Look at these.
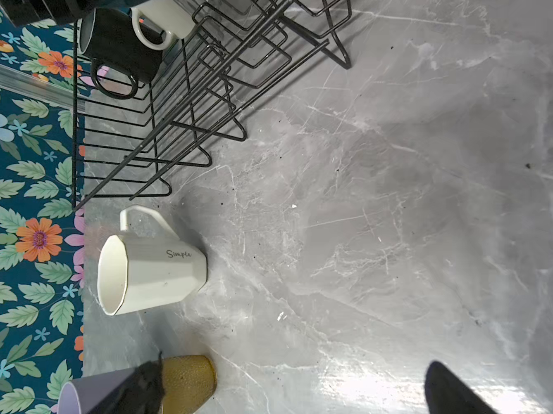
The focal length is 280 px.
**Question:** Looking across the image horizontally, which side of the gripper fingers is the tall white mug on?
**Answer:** left

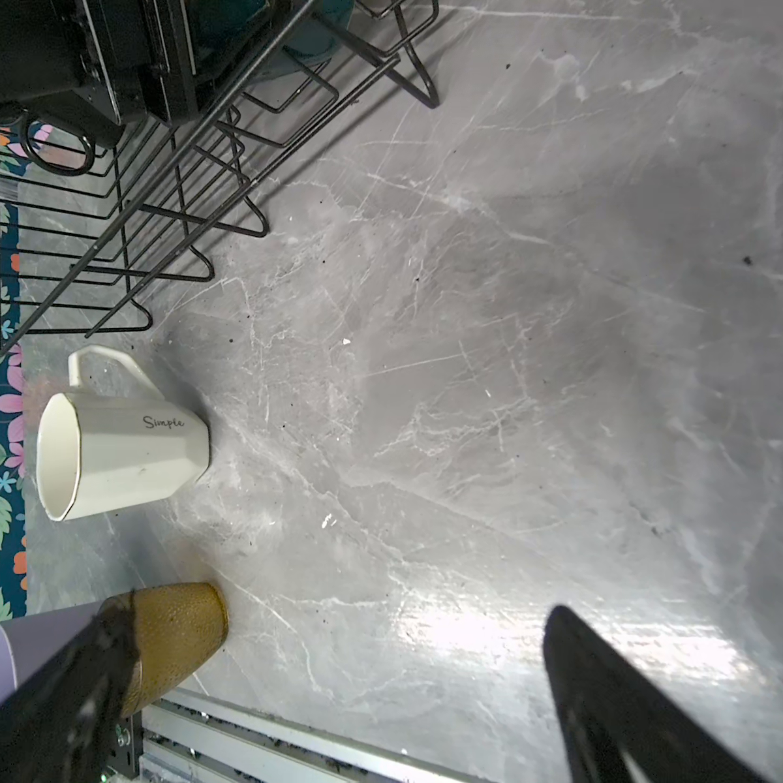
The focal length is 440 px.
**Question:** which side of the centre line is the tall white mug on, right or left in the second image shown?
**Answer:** left

